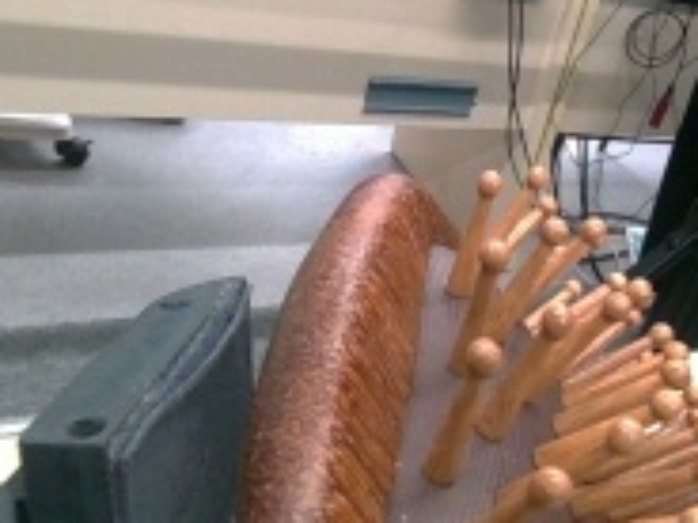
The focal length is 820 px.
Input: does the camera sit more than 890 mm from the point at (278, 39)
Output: yep
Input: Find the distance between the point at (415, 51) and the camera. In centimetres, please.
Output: 137.7 cm.
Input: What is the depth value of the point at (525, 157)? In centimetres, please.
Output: That's 157.0 cm.
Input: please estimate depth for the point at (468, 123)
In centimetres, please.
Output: It's roughly 149.4 cm from the lens.
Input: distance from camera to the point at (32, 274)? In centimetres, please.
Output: The depth is 142.8 cm.
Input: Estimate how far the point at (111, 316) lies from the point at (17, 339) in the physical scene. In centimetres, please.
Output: roughly 14.4 cm
